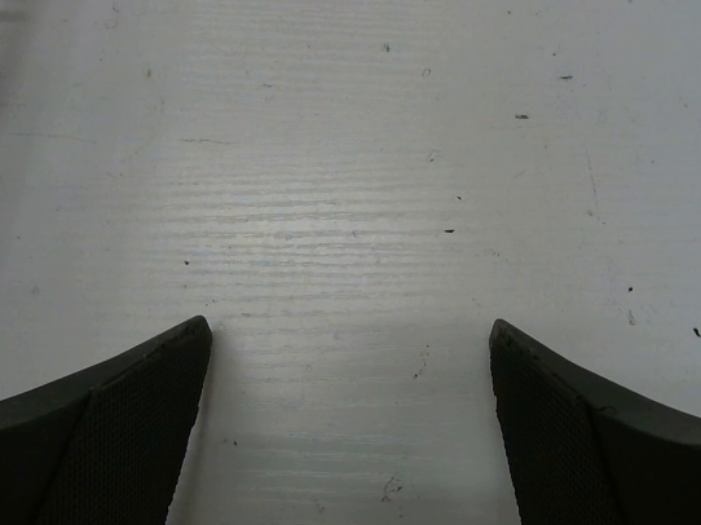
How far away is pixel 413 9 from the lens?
17.8cm

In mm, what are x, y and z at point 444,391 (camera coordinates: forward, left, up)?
(148, -28, -38)

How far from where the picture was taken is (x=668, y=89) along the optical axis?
0.553 ft

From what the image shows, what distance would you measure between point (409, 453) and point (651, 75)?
0.490 feet

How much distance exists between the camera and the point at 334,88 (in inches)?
6.75

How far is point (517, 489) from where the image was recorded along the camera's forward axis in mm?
117

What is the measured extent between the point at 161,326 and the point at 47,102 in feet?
0.286

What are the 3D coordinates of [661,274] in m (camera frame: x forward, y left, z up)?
(0.154, -0.097, -0.004)

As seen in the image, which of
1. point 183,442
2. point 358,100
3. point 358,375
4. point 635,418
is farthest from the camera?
point 358,100

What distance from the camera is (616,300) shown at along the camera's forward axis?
15.2 cm

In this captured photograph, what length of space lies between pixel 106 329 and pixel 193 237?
0.124 feet

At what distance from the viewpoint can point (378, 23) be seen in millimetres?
177

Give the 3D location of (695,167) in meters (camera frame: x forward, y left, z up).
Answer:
(0.162, -0.113, 0.031)

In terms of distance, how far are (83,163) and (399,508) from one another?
0.477 ft

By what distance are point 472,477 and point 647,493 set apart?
0.281 feet

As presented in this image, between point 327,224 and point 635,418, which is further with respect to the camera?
point 327,224

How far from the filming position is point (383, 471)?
143 millimetres

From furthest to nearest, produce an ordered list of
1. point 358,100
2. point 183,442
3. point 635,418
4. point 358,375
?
point 358,100 → point 358,375 → point 183,442 → point 635,418

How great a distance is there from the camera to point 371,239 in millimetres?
159

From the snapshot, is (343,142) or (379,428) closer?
(379,428)

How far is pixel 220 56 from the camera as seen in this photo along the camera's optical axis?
0.175 metres
